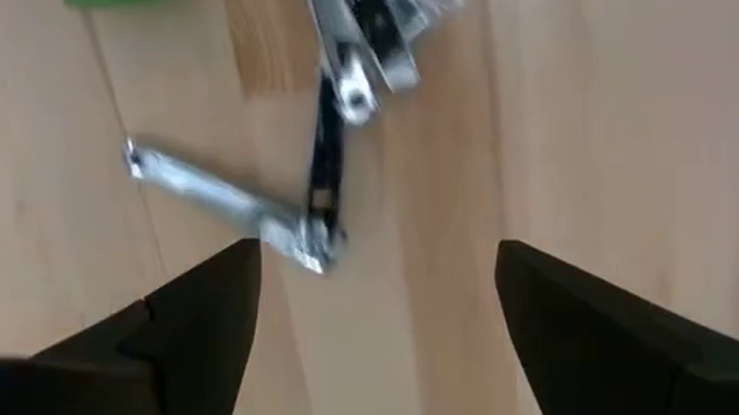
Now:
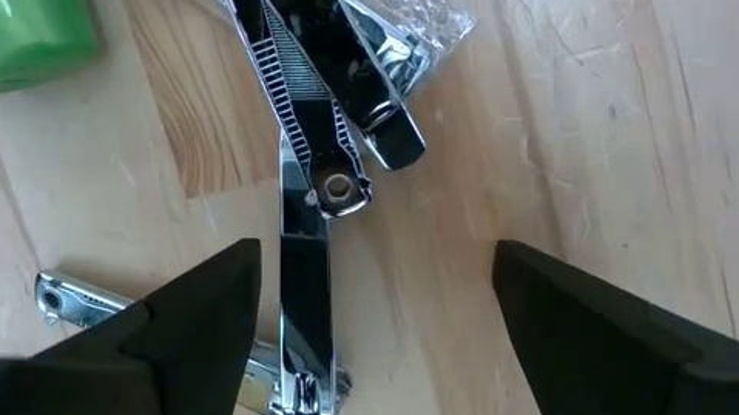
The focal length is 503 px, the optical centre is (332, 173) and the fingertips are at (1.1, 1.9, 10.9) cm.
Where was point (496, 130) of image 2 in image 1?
[468, 74]
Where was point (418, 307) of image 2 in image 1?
[399, 189]
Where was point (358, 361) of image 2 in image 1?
[353, 223]
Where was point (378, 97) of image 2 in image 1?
[393, 43]
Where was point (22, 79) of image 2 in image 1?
[137, 0]
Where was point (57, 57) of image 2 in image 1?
out of view
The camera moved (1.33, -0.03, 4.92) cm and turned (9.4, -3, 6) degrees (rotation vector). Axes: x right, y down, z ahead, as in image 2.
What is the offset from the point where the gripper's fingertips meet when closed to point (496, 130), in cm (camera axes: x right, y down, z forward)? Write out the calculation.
Match in image 1: (468, 74)
Lens distortion: small
Corrected for the turn = (468, 74) rotated by (-9.4, 3, -6) degrees = (487, 142)
Parallax in y = 142 − 130 = 12 px
Pixels from centre = 142 − 173 = -31 px
Depth = (focal length × move down − pixels from centre × move ahead) ÷ parallax = (503 × (-0.03) − (-31) × 4.92) ÷ 12 = (-15.09 − (-152.52)) ÷ 12 = 137.43 ÷ 12 = 11.5 cm
Right of the camera = (x − centre x) × depth ÷ focal length = (496 − 332) × 11.5 ÷ 503 = 3.7 cm
Down from the camera = (y − centre y) × depth ÷ focal length = (130 − 173) × 11.5 ÷ 503 = -1.0 cm
Offset = (right, down, depth) − fingertips = (3.7, -1.0, 11.5) − (1.1, 1.9, 10.9) = (2.6, -2.9, 0.6) cm
Between the fingers? no
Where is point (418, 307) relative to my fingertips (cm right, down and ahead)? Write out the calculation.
Match in image 1: (399, 189)
Lens distortion: small
Corrected for the turn = (399, 189) rotated by (-9.4, 3, -6) degrees = (433, 264)
Parallax in y = 264 − 307 = -43 px
Pixels from centre = 264 − 173 = 91 px
Depth = (focal length × move down − pixels from centre × move ahead) ÷ parallax = (503 × (-0.03) − 91 × 4.92) ÷ (-43) = (-15.09 − 447.72) ÷ (-43) = -462.81 ÷ (-43) = 10.8 cm
Right of the camera = (x − centre x) × depth ÷ focal length = (418 − 332) × 10.8 ÷ 503 = 1.8 cm
Down from the camera = (y − centre y) × depth ÷ focal length = (307 − 173) × 10.8 ÷ 503 = 2.9 cm
Offset = (right, down, depth) − fingertips = (1.8, 2.9, 10.8) − (1.1, 1.9, 10.9) = (0.7, 1.0, -0.1) cm
Between the fingers? yes
